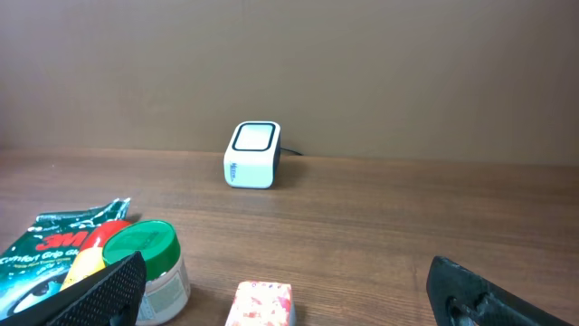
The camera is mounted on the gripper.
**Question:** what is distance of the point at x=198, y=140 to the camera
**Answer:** Somewhere near 27.2 in.

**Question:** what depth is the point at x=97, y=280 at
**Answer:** It's 2.9 in away.

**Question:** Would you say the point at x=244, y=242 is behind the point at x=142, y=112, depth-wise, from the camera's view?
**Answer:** no

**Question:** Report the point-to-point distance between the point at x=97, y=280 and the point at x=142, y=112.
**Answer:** roughly 27.4 in

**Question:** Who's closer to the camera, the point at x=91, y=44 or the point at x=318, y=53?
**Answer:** Closer: the point at x=318, y=53

